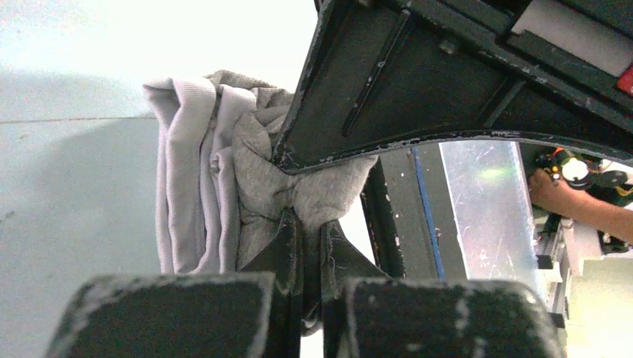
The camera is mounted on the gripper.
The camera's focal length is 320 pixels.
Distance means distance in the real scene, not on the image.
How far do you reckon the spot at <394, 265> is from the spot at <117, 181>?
21 centimeters
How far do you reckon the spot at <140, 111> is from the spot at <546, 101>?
14 centimeters
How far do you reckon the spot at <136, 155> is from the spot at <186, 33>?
6 centimeters
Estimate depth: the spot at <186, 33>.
15 centimeters
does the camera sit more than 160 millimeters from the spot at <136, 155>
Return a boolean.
False
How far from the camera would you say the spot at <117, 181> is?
12 centimeters
